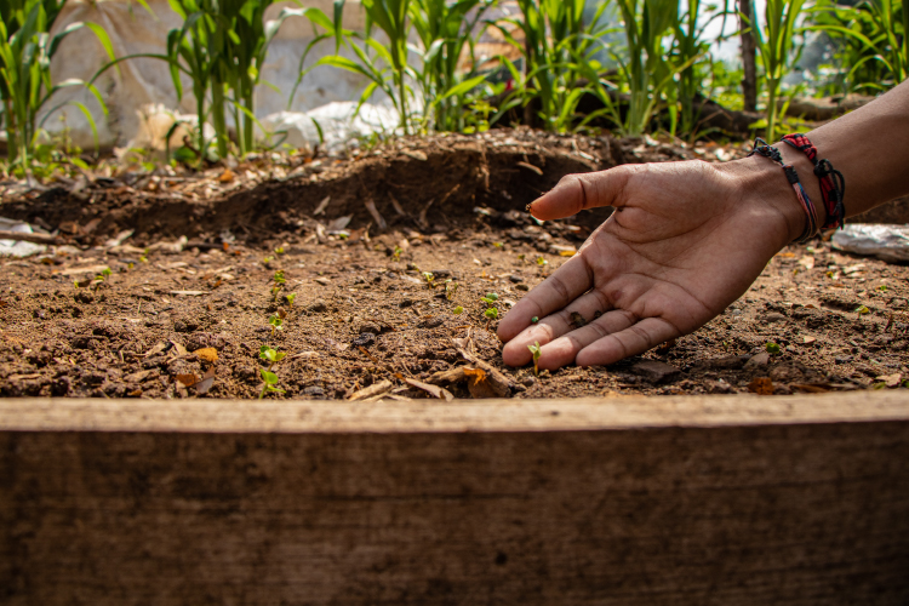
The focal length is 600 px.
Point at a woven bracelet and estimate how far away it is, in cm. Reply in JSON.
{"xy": [794, 184], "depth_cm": 33.0}
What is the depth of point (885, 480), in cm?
19.6
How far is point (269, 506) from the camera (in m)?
0.192
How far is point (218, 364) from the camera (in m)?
0.309
